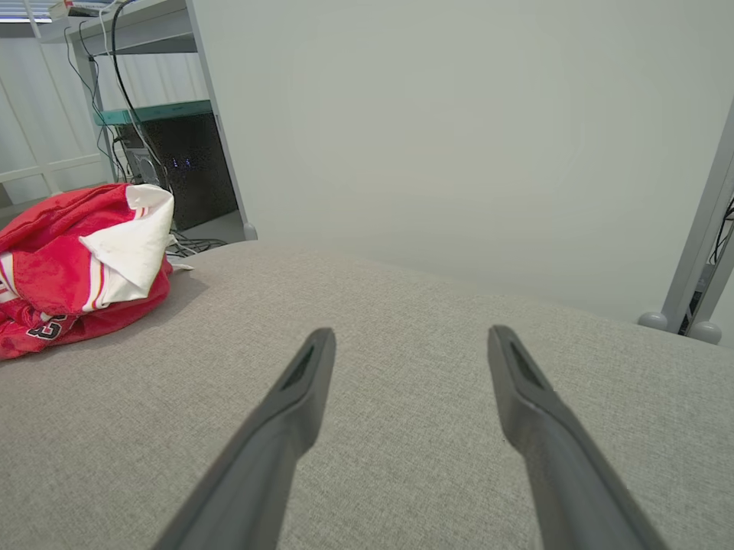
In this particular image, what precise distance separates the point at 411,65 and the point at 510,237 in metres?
0.322

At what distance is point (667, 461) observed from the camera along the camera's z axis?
17.9 centimetres

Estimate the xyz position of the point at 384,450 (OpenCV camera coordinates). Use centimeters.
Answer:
(1.0, 10.1, 20.9)

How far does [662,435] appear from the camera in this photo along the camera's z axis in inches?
7.66

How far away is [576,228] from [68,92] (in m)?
2.158

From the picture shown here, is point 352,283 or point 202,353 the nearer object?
point 202,353

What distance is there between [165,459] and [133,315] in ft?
0.632

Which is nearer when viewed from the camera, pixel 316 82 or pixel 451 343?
pixel 451 343

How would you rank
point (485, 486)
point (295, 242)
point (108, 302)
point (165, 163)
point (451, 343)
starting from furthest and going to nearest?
point (165, 163), point (295, 242), point (108, 302), point (451, 343), point (485, 486)

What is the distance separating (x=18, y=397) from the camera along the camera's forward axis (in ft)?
0.997

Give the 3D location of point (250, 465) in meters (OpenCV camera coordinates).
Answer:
(-0.020, 0.033, 0.065)

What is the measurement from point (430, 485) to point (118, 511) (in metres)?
0.168

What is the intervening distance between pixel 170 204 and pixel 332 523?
333 mm

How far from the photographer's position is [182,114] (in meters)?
1.471

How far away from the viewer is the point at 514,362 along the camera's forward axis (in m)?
0.085

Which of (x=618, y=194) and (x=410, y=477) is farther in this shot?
(x=618, y=194)

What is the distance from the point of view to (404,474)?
193 millimetres

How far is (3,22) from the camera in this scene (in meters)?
1.504

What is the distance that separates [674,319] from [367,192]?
588mm

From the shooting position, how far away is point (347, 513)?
178mm

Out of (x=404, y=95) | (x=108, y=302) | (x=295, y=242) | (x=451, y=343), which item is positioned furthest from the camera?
(x=295, y=242)

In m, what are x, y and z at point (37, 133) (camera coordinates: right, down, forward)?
(-1.410, -0.607, 1.757)

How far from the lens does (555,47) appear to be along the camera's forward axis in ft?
1.616
